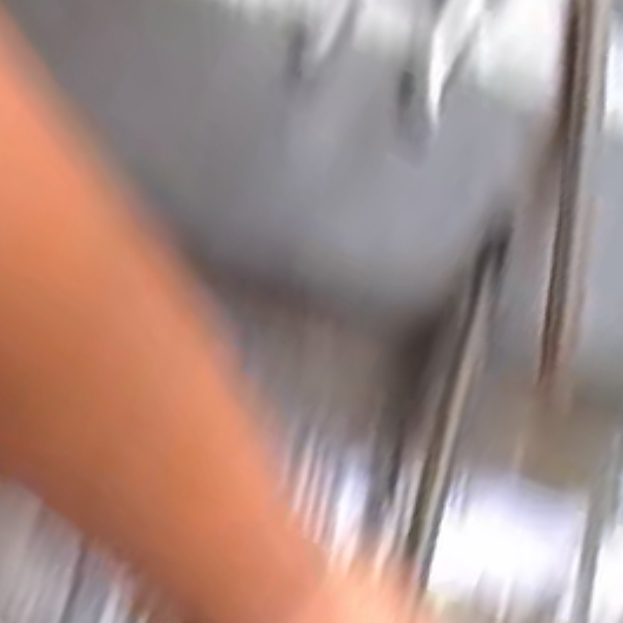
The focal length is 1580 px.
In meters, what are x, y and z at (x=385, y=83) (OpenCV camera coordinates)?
(0.026, -0.081, 0.561)

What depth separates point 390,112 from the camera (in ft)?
1.848

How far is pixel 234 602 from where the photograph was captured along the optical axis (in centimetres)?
45.2

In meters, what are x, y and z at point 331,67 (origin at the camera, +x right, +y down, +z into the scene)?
(0.007, -0.087, 0.564)

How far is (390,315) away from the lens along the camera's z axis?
0.730 m

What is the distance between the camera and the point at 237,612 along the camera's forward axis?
456 mm

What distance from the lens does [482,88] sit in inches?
23.61

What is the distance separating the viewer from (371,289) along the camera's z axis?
2.297 ft

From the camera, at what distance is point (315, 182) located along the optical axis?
660 millimetres

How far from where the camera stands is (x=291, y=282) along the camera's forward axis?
731 millimetres

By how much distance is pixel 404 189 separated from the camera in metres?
0.639
